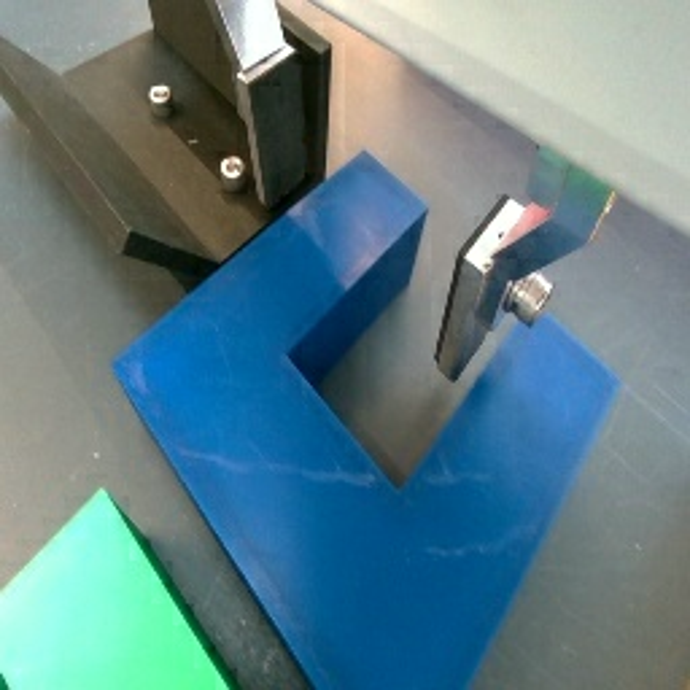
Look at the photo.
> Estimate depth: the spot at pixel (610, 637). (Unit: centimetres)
around 11.7 centimetres
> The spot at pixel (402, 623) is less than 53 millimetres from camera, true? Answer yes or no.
no
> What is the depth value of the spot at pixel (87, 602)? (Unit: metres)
around 0.086 metres
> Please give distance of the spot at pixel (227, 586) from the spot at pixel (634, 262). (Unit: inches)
around 7.4 inches
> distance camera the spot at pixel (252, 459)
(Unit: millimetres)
around 100 millimetres
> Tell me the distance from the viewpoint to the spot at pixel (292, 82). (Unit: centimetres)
around 15.6 centimetres
